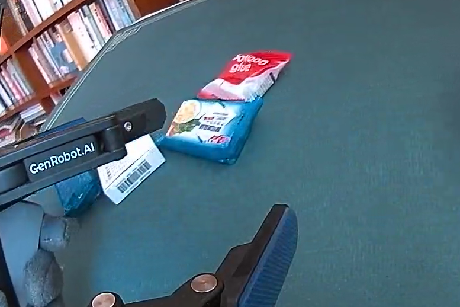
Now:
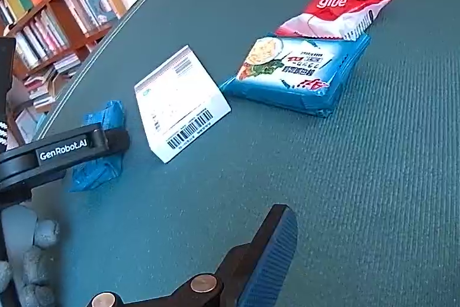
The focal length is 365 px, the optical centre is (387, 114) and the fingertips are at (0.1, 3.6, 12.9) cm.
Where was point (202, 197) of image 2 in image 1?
[144, 230]
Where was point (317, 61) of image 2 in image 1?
[224, 120]
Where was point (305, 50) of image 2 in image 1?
[216, 110]
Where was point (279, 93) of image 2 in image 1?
[196, 146]
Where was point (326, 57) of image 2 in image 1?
[230, 116]
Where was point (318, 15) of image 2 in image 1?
[228, 80]
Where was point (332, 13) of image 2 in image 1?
[238, 78]
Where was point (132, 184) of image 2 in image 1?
[92, 223]
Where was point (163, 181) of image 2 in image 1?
[115, 220]
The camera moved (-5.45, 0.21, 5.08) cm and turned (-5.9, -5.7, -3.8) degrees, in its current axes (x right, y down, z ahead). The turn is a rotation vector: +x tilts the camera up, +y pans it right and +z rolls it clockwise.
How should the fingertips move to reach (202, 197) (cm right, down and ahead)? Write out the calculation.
Match in image 1: (144, 230)
Lens distortion: too large to triangulate
Depth by eye ≈ 19.1 cm
Right of the camera ≈ -10.9 cm
Down from the camera ≈ 4.9 cm
Offset = (right, down, depth) - fingertips = (-10.9, 4.9, 19.1) - (0.1, 3.6, 12.9) = (-11.0, 1.3, 6.2) cm
Is that point where the fingertips would close? no
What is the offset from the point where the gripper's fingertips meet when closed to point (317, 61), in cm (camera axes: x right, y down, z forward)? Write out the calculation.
Match in image 1: (224, 120)
Lens distortion: too large to triangulate
Depth by eye ≈ 21.7 cm
Right of the camera = (x - centre x) * depth / focal length = (317 - 387) * 21.7 / 365 = -4.2 cm
Down from the camera = (y - centre y) * depth / focal length = (61 - 114) * 21.7 / 365 = -3.2 cm
Offset = (right, down, depth) - fingertips = (-4.2, -3.2, 21.7) - (0.1, 3.6, 12.9) = (-4.3, -6.8, 8.8) cm
Is that point where the fingertips would close? no
